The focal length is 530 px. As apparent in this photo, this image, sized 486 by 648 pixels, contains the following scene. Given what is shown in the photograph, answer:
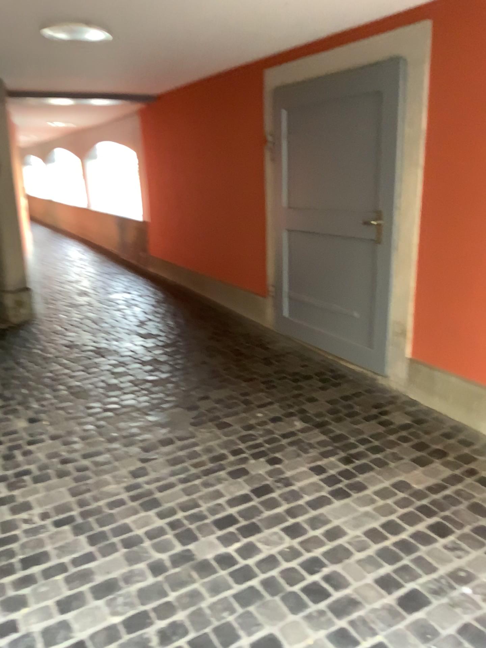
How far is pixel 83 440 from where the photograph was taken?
279cm

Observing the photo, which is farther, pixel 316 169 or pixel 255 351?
pixel 255 351

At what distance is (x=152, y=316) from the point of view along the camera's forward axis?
192 inches

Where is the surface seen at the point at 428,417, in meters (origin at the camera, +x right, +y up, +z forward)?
(1.03, -0.54, 3.00)

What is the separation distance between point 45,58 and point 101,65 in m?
0.47

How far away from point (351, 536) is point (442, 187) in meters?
1.82

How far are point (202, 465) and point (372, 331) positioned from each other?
1.49m

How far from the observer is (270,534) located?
209 centimetres

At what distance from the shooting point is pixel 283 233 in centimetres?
414

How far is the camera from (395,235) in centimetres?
313

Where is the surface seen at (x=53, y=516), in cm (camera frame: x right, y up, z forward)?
(-79, -80, 220)

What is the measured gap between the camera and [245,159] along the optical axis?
4484 mm

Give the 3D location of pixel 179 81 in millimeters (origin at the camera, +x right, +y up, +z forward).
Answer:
(-594, 2228, 4934)

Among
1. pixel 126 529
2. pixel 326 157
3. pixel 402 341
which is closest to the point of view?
pixel 126 529

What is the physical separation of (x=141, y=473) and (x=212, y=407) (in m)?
0.75

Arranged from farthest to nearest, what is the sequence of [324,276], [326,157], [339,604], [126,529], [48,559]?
[324,276] → [326,157] → [126,529] → [48,559] → [339,604]

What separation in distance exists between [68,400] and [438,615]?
92.5 inches

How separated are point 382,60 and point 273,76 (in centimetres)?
111

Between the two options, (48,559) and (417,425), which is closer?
(48,559)

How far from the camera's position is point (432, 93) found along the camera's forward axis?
277 centimetres

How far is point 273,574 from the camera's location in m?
1.89

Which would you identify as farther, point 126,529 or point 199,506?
point 199,506

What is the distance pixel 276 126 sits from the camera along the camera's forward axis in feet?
13.0
